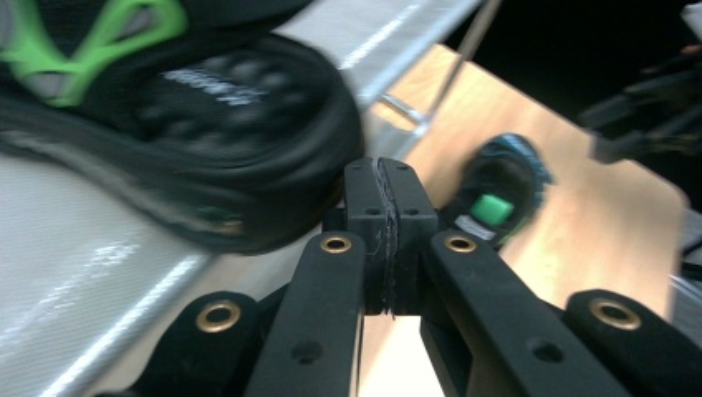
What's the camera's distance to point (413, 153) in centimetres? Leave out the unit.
39.6

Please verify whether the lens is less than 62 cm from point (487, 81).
Yes.

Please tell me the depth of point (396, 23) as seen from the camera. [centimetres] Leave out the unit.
18.4

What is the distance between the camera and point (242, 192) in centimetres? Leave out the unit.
9.2

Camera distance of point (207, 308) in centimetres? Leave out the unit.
6.2

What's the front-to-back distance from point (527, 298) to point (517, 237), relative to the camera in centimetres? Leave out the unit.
30.7

